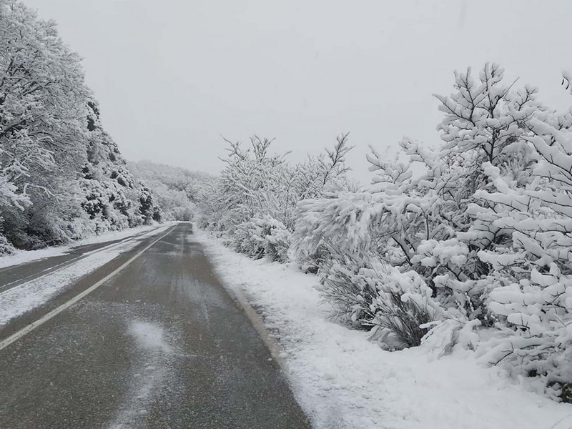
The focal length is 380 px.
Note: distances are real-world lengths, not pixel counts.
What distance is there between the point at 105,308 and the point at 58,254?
1032 cm

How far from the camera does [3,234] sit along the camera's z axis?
1526 centimetres

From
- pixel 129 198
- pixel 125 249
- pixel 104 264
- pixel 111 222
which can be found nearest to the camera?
pixel 104 264

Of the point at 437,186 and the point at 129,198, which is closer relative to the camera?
the point at 437,186

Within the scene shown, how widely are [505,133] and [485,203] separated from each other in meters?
0.89

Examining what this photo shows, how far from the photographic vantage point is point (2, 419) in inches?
111

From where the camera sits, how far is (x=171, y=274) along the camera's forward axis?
33.3 feet

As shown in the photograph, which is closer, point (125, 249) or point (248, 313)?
point (248, 313)

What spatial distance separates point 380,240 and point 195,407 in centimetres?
345

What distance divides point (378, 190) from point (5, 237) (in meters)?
15.2

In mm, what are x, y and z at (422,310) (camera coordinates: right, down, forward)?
(1560, 1102, 4353)

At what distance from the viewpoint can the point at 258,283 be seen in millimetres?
9156

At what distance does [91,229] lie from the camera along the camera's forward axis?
87.7 feet

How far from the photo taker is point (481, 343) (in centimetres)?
333

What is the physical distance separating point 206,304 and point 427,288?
3.95 meters

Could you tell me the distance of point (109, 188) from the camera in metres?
41.1

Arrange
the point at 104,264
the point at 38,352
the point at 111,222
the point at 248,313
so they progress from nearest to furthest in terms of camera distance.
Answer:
1. the point at 38,352
2. the point at 248,313
3. the point at 104,264
4. the point at 111,222

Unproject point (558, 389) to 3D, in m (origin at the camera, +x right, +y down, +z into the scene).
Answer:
(2.13, 1.36, 2.95)

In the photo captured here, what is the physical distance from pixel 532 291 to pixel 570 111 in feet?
9.05

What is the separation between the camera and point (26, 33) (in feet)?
51.6

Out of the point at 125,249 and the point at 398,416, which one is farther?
the point at 125,249

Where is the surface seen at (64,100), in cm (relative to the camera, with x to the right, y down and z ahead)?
(-976, -503, 1696)

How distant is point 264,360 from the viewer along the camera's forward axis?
4.13m
